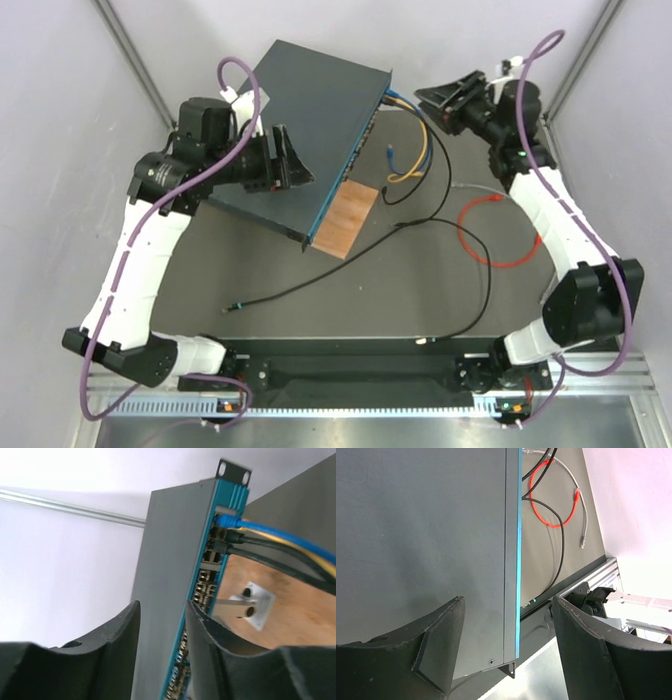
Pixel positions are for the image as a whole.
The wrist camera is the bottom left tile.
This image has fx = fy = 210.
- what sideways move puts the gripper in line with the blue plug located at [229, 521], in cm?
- Right by 6.6 centimeters.
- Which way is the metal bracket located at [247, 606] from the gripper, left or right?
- Right.
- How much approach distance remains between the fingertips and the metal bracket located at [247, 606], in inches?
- 6.7 inches.
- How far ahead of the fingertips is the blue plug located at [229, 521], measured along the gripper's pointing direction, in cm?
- 9.6 centimeters.
